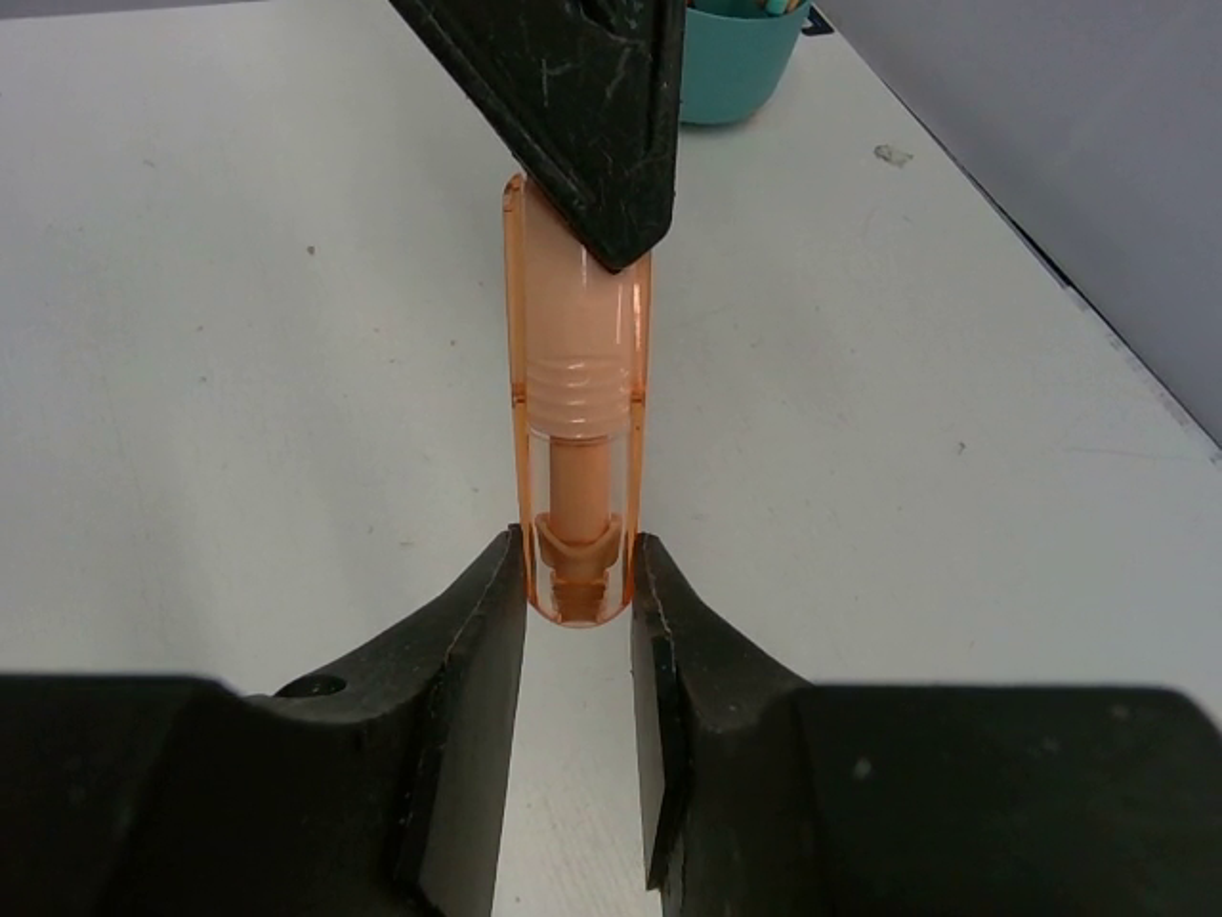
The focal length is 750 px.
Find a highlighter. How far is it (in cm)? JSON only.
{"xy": [579, 316], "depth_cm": 12.4}
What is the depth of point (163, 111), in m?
0.478
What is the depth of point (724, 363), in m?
0.452
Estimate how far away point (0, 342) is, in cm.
38.0
